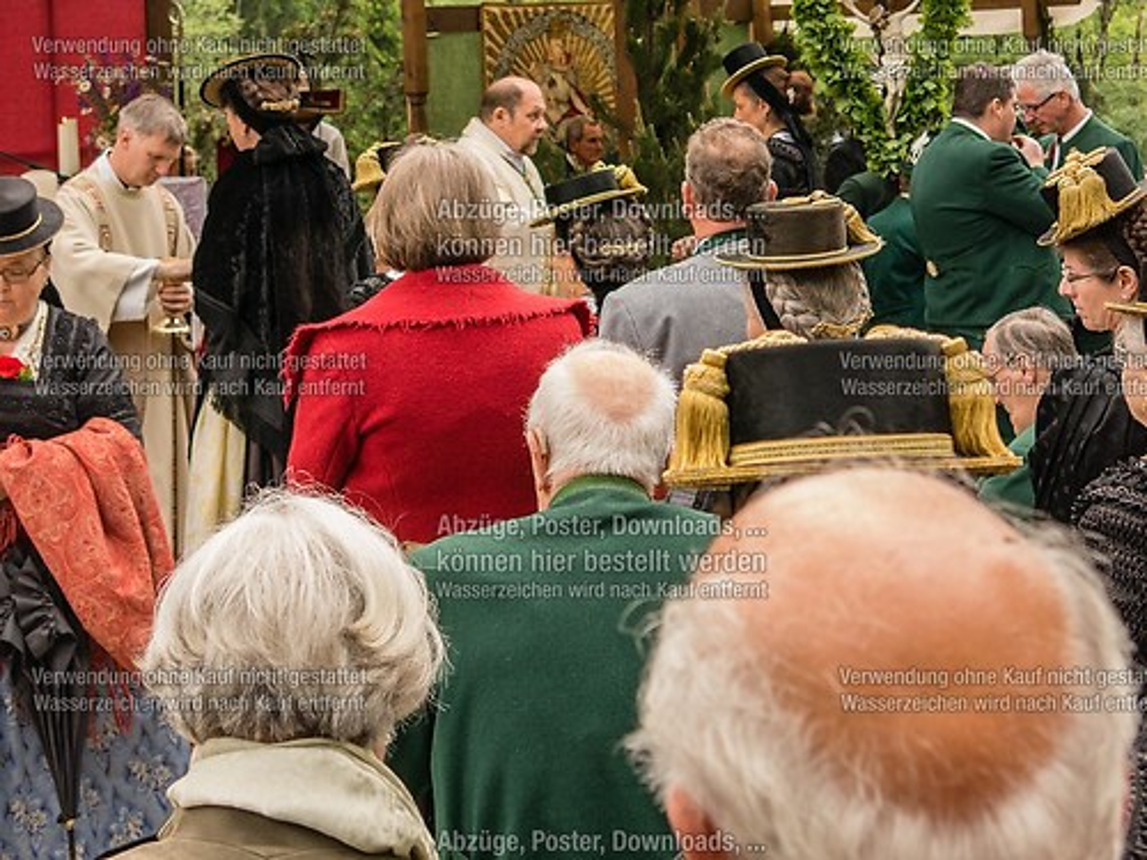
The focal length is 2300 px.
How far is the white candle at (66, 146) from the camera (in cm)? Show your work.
Endpoints: (66, 116), (69, 177)
Actual size ≈ 27.1 cm
Size in pixels = √((69 − 66)² + (177 − 116)²) = 61 px
Depth = focal length × actual size / size in pixels = 2300 × 27.1 / 61 = 1021.8 cm
